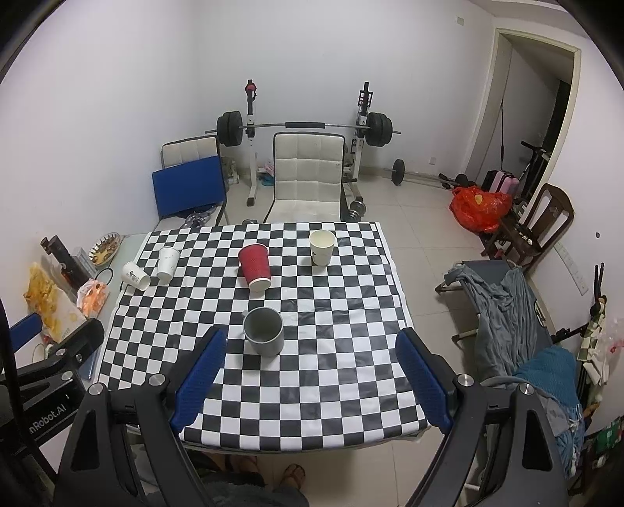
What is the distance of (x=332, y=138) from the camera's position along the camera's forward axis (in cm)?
115.1

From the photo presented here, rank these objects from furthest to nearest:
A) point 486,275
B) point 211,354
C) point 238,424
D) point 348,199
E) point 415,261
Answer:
point 348,199 > point 415,261 > point 486,275 > point 238,424 > point 211,354

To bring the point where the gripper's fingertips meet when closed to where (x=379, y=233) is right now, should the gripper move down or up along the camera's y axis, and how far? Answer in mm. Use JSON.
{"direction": "up", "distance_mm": 147}

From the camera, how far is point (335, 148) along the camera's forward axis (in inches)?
46.65

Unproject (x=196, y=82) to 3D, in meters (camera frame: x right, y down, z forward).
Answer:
(-0.959, -1.537, 1.424)

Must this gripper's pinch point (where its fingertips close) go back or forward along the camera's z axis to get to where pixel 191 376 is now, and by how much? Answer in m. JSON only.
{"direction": "back", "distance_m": 0.050}

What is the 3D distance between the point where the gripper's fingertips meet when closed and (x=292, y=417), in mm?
411

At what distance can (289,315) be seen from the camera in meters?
0.59

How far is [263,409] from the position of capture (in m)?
0.43

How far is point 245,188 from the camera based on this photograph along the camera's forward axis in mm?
2261

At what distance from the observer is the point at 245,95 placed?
1.72 m

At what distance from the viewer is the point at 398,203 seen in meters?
2.19

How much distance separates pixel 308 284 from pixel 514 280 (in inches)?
61.28

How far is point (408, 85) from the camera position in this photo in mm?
1707

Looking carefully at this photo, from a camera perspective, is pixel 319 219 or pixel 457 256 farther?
pixel 457 256

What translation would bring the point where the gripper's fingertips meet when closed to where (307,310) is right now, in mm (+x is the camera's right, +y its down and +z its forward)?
(-8, 78, 472)

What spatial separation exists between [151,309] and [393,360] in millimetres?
658

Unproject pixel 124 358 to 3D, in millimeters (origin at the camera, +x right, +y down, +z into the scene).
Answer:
(-494, 249, 463)

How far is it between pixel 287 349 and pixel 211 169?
1.17 m

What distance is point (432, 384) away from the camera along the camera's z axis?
77mm

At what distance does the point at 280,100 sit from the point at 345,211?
1.32 metres

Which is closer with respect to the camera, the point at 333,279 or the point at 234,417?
the point at 234,417

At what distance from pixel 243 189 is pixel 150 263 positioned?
173.8 centimetres

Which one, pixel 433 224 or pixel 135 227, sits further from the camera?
pixel 433 224

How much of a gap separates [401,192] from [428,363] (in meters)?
2.57

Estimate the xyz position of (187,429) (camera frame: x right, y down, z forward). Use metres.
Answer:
(-0.266, 0.358, 0.382)

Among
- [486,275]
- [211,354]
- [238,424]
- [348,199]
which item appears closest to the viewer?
[211,354]
